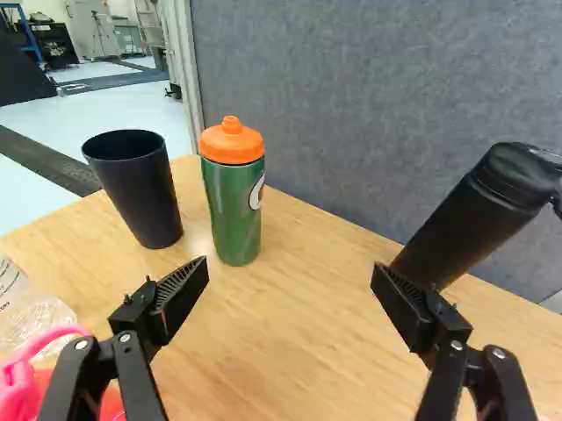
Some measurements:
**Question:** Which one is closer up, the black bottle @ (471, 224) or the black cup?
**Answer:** Going with the black bottle.

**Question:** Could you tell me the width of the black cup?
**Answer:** Just about 8.7 cm.

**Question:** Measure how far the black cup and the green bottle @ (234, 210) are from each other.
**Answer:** I'd say 12.5 cm.

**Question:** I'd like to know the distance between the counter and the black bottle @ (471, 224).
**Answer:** It comes to 24.0 cm.

